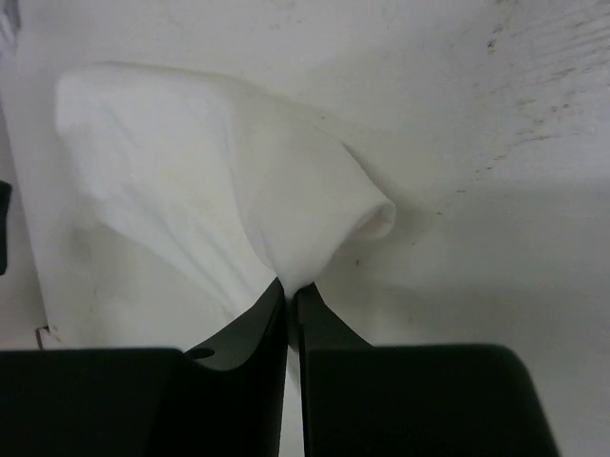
Q: At what distance from the camera does pixel (111,59) appear?
Options: 0.554 meters | 0.166 meters | 0.304 meters
A: 0.304 meters
Q: Of pixel (543,153) and pixel (15,192), which is a longer way from the camera?
Options: pixel (15,192) | pixel (543,153)
A: pixel (15,192)
Q: Is the distance from the camera to pixel (132,233) greater than the distance to pixel (576,150)?
Options: Yes | No
A: Yes
Q: Estimate the true distance between pixel (549,165) and pixel (15,192).
Options: 0.524 meters | 0.785 meters
A: 0.785 meters
Q: What depth would a depth sensor at the camera report for pixel (192,355)?
Options: 0.072 meters | 0.045 meters | 0.116 meters
A: 0.072 meters
